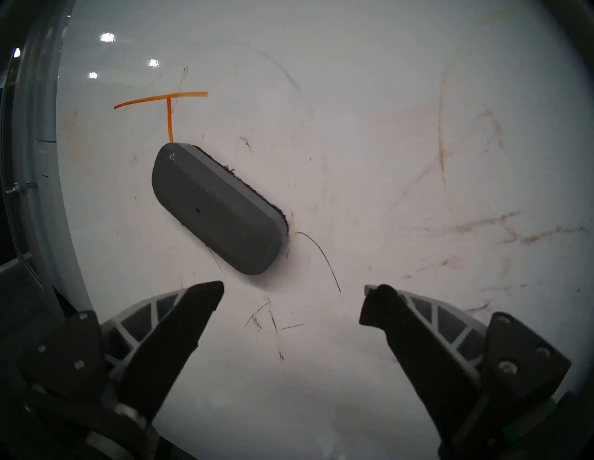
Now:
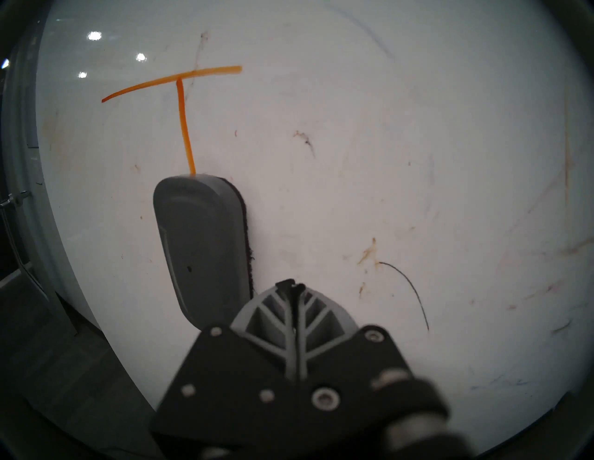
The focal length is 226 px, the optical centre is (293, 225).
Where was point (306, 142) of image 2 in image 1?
[246, 143]
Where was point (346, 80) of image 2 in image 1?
[269, 103]
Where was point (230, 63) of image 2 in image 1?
[201, 89]
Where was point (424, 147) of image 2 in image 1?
[319, 148]
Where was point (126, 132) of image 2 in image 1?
[130, 132]
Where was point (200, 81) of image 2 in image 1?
[182, 100]
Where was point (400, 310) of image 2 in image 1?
[316, 273]
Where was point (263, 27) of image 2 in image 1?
[221, 66]
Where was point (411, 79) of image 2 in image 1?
[309, 102]
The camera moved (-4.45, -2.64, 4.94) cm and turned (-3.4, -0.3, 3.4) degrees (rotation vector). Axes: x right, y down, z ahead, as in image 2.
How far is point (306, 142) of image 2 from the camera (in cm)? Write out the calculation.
Same point in image 1: (246, 143)
Lens distortion: small
Corrected for the turn = (246, 143) rotated by (3.4, 0.3, -3.4) degrees = (241, 131)
Parallax in x = 241 - 306 = -65 px
Pixels from centre = 241 - 293 = -52 px
Depth = (focal length × move right - pixels from centre × move ahead) / parallax = (226 × (-4.45) - (-52) × 4.94) / (-65) = (-1005.7 - (-256.88)) / (-65) = -748.82 / (-65) = 11.5 cm
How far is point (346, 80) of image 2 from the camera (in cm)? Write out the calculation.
Same point in image 1: (269, 103)
Lens distortion: too large to triangulate
Depth by eye ≈ 9.6 cm
